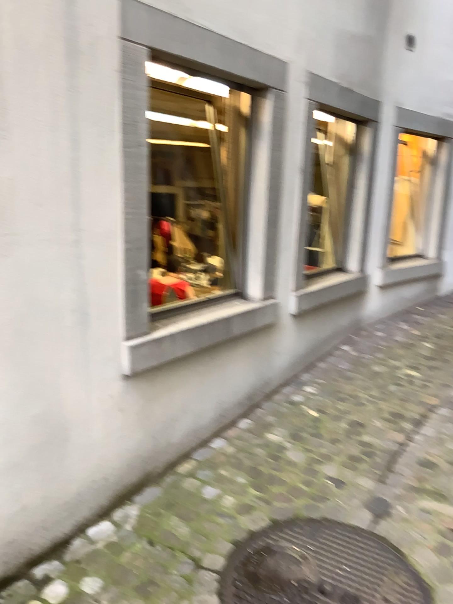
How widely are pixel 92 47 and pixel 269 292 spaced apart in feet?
5.31

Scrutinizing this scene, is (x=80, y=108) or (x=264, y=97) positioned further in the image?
(x=264, y=97)

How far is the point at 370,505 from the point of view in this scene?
2.21 metres

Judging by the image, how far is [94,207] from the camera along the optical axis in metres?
1.84

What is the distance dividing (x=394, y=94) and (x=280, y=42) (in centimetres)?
160

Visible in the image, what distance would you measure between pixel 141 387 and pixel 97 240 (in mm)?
673

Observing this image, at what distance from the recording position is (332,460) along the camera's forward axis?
99.6 inches

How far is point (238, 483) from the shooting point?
7.73 feet

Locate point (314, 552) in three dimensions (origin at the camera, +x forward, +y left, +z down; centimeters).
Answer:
(195, -34, 99)

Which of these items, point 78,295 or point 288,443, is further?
point 288,443

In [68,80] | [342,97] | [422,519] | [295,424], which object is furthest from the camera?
[342,97]

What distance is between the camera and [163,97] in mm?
2547

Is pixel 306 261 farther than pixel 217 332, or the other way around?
pixel 306 261

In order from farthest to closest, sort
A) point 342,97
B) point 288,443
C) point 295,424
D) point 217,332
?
1. point 342,97
2. point 295,424
3. point 288,443
4. point 217,332

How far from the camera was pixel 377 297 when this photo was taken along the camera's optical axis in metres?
4.14

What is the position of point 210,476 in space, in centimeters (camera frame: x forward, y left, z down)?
(240, 7, 86)

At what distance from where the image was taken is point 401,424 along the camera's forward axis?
9.34 feet

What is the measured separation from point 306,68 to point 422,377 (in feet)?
6.96

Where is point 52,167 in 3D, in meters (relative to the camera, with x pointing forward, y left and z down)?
(1.67, 0.58, -0.42)

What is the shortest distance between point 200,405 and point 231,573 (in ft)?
2.72

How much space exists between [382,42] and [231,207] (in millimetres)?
1710

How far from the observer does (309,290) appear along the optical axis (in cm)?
322

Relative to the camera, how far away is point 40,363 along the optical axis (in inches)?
68.8
